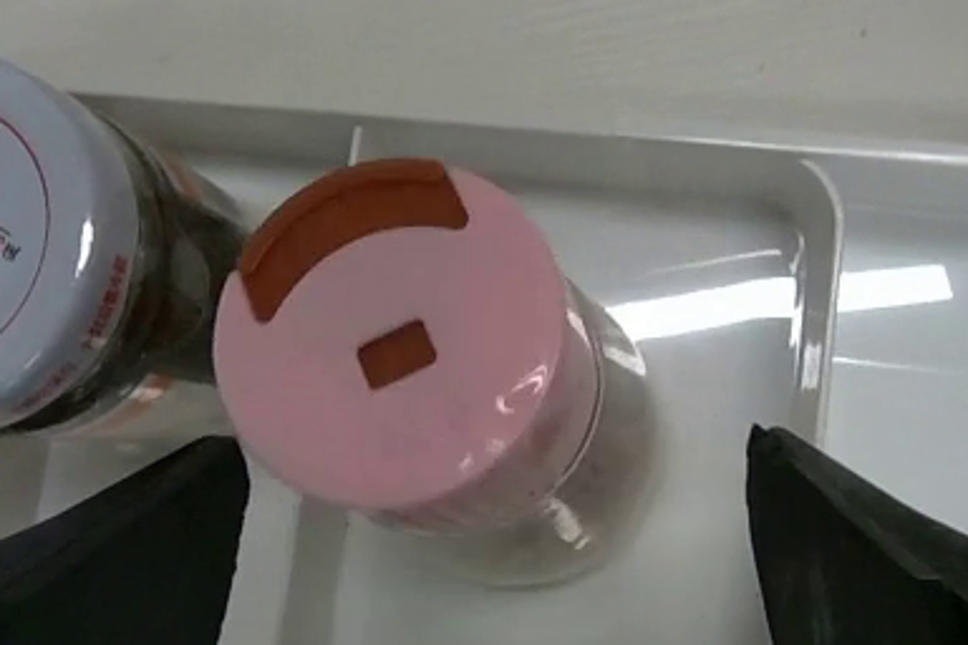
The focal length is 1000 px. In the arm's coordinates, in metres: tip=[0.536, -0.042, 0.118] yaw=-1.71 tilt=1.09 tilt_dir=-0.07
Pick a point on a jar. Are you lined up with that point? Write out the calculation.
Jar: pixel (414, 366)
Where the gripper would land, going straight down: (494, 453)
Gap right in the image ≈ -0.005 m
Gap up in the image ≈ 0.009 m
Image right, in the arm's axes = (cos(yaw), sin(yaw)) = (cos(-1.71), sin(-1.71)) = (-0.139, -0.990)
Image up, in the arm's axes = (-sin(yaw), cos(yaw)) = (0.990, -0.139)
Move = gap right × image right + gap up × image up = -0.005 × (-0.139, -0.990) + 0.009 × (0.990, -0.139) = (0.010, 0.004) m
Goal = tip + move = (0.536, -0.042) + (0.010, 0.004) = (0.546, -0.038) m
Length of the move = √(0.010² + 0.004²) = 0.011 m
Lined up (within 0.02 m)? 0.011 < 0.02, so yes
